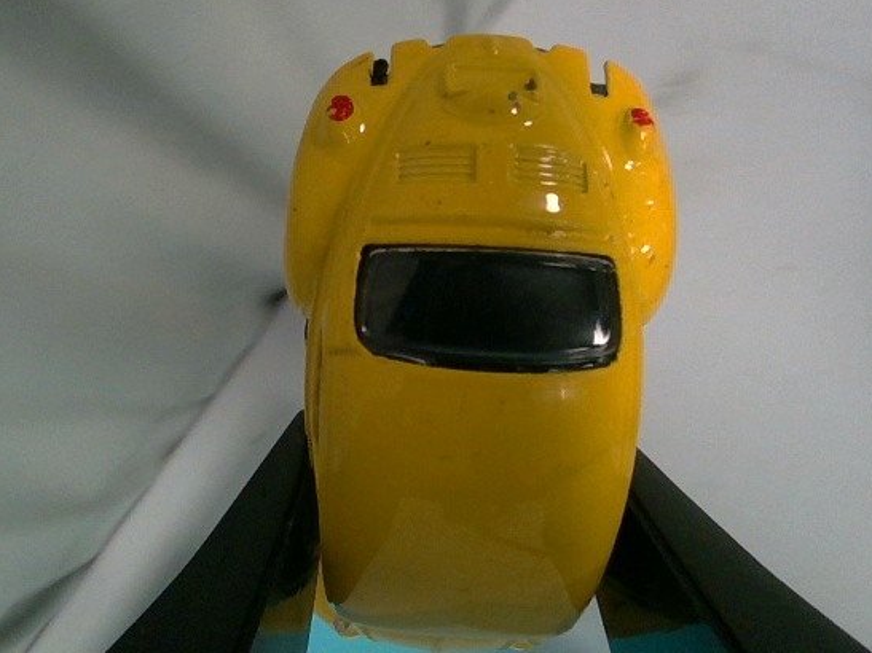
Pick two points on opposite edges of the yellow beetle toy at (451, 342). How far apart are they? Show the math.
Actual size: about 3.6 cm
Edges: (306, 342), (641, 342)
Size in pixels = 641 - 306 = 335 px
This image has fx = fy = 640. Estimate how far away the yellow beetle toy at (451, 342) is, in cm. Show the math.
Depth = focal length * actual size / size in pixels = 640 * 3.6 / 335 = 6.9 cm
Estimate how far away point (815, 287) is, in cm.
32.2
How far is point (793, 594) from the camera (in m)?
0.063
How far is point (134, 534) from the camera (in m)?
0.401
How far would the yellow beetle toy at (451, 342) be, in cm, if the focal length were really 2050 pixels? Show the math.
Depth = focal length * actual size / size in pixels = 2050 * 3.6 / 335 = 22.0 cm
